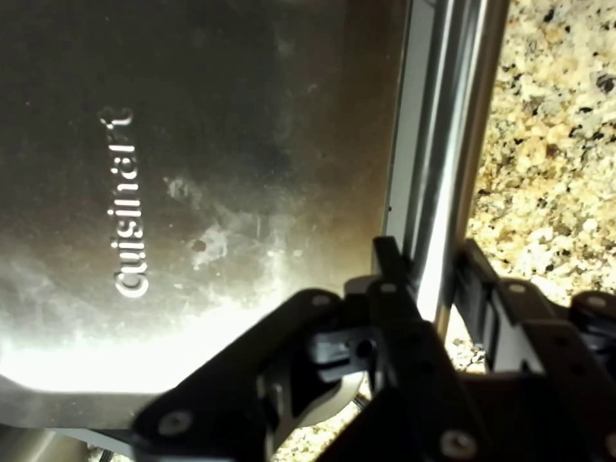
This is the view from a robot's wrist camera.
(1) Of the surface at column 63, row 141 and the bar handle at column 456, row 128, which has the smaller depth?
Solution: bar handle at column 456, row 128
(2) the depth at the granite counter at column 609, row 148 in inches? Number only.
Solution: 13.0
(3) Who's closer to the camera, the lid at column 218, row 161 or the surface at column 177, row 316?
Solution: lid at column 218, row 161
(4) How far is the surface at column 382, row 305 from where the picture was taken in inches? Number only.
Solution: 4.6
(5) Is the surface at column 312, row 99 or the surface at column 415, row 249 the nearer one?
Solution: surface at column 415, row 249
